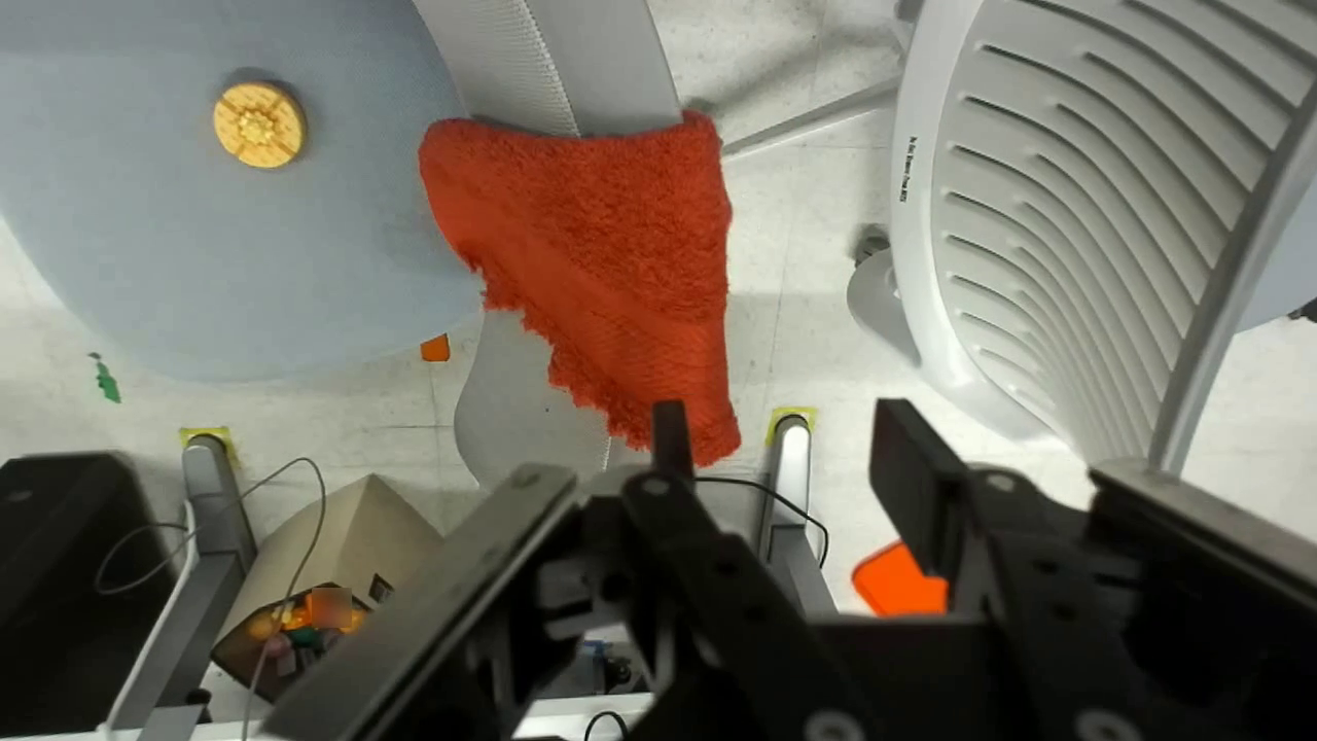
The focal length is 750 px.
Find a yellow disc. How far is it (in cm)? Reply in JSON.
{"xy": [258, 114], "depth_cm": 65.1}
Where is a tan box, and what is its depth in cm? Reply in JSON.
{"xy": [377, 536], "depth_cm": 131.6}
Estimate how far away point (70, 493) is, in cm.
122.3
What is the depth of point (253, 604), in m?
1.267
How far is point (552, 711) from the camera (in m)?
0.845
